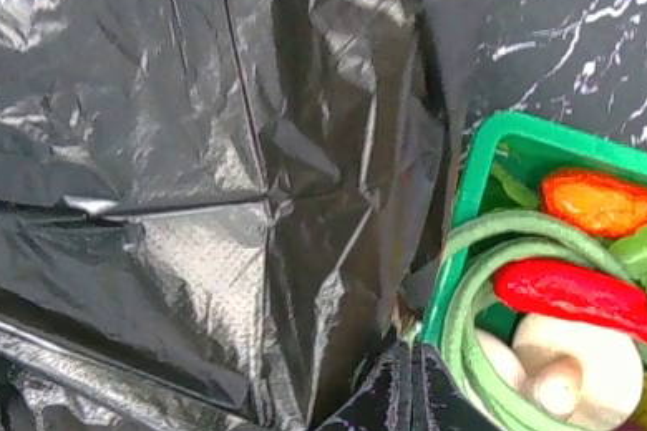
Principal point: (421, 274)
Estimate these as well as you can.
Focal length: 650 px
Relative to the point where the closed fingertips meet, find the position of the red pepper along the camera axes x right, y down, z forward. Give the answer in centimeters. (7.0, -1.2, 19.7)
